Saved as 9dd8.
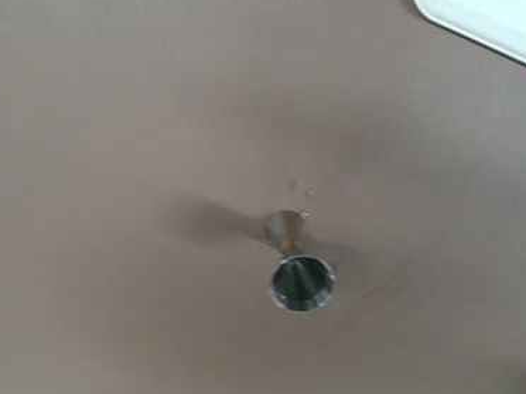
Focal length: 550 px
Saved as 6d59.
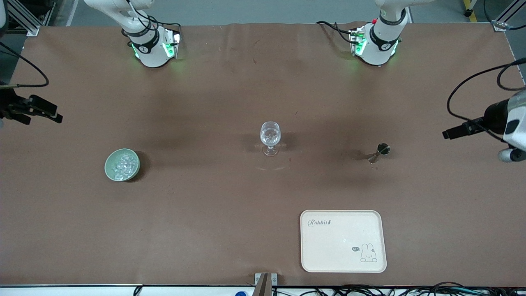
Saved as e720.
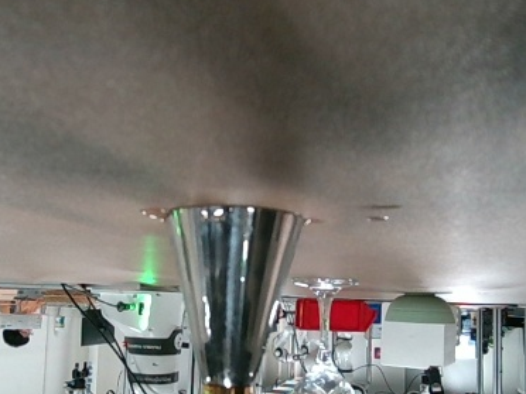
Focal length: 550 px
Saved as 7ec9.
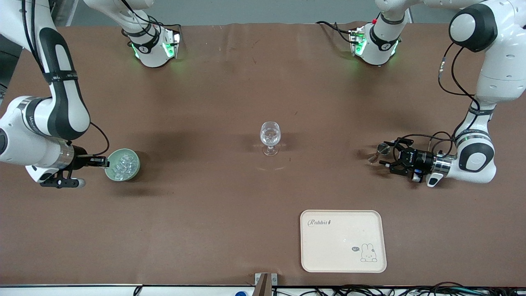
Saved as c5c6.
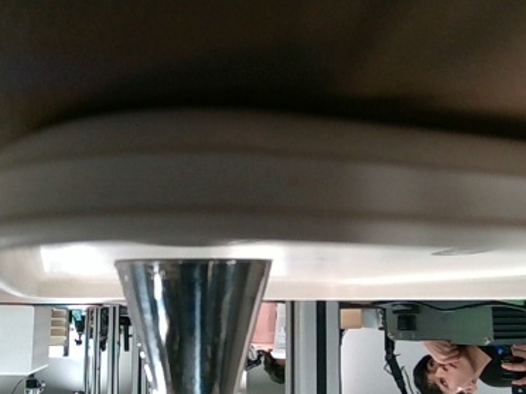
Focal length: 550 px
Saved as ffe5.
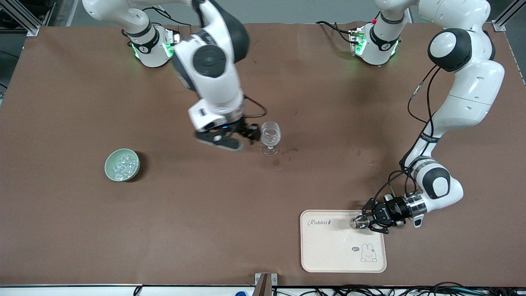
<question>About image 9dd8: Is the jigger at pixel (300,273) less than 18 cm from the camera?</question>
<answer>no</answer>
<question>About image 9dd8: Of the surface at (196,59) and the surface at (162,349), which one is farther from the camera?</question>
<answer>the surface at (162,349)</answer>
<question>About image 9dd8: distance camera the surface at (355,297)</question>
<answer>54.3 cm</answer>
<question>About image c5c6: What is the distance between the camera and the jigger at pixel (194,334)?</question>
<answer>11.5 cm</answer>
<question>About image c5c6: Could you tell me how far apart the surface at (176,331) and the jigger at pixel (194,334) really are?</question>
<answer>0.4 cm</answer>
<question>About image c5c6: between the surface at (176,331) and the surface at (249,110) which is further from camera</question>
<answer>the surface at (176,331)</answer>
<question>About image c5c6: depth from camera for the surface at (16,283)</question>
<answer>15.6 cm</answer>
